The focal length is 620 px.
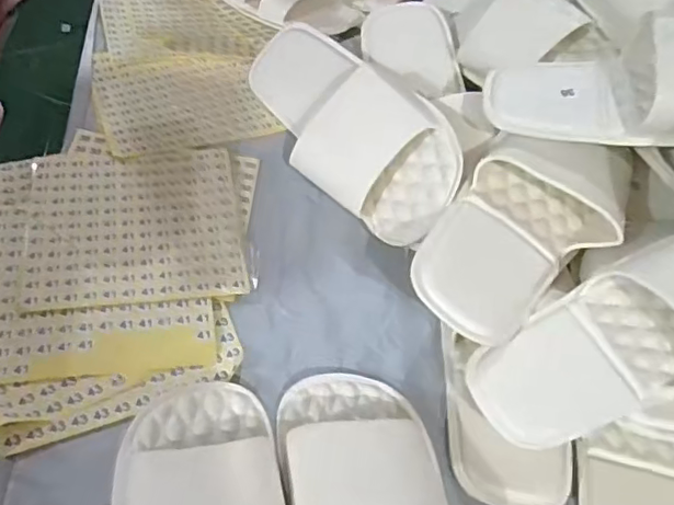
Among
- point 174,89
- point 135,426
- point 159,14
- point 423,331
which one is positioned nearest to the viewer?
point 135,426

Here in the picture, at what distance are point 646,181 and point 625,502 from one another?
10.71 inches

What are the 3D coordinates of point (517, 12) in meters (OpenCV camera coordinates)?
(0.159, -0.214, 0.555)

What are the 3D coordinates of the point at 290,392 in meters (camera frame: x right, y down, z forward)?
(-0.033, 0.098, 0.437)

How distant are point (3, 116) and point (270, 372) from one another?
34.8cm

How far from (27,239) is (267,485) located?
272 millimetres

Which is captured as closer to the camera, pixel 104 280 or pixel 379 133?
pixel 104 280

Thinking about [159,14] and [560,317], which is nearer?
[560,317]

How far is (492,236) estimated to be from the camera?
478 millimetres

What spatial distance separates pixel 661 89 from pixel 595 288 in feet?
0.488

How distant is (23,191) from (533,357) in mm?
419

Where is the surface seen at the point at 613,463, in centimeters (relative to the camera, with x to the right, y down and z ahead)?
(18.8, 14.4, 44.7)

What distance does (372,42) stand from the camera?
0.620m

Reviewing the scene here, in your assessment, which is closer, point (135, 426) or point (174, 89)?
point (135, 426)

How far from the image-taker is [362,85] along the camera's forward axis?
0.531 metres

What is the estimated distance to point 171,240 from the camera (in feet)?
1.625

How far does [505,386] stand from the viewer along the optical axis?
42.9 cm

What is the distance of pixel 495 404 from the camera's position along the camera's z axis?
1.390 ft

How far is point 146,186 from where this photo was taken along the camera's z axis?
0.528 meters

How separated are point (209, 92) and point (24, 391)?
343 mm

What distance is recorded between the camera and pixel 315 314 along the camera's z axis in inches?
19.39

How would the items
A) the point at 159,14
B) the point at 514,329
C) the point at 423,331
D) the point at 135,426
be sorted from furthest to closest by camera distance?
the point at 159,14 → the point at 423,331 → the point at 514,329 → the point at 135,426

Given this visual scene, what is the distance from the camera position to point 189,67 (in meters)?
0.636
